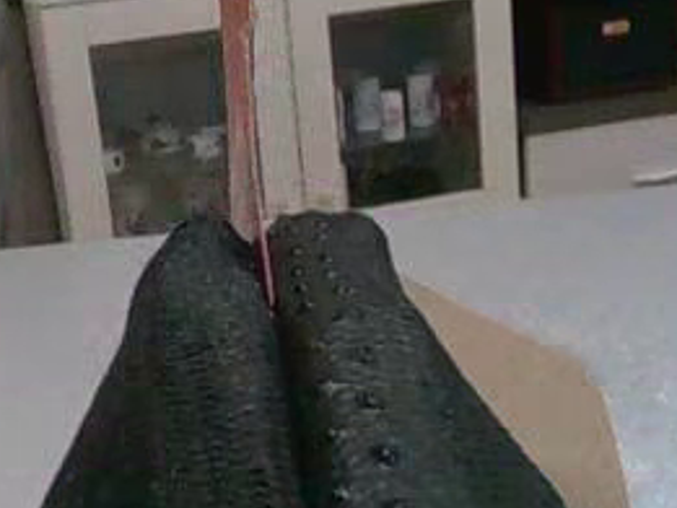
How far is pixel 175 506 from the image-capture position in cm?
6.2

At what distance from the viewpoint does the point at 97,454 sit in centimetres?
6.9

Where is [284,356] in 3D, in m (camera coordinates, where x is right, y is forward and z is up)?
(-0.004, 0.076, -0.007)

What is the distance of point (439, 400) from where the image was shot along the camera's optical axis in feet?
0.231

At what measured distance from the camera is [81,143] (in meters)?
1.304

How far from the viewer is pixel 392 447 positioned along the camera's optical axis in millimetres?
66

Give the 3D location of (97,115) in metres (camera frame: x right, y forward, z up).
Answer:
(-0.309, 1.300, 0.177)

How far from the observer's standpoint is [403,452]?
0.066 meters

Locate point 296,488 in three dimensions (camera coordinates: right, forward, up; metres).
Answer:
(-0.003, 0.065, -0.014)

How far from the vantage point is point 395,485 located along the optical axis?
0.210ft

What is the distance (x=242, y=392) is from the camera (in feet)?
0.228

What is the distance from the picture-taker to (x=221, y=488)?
63 millimetres
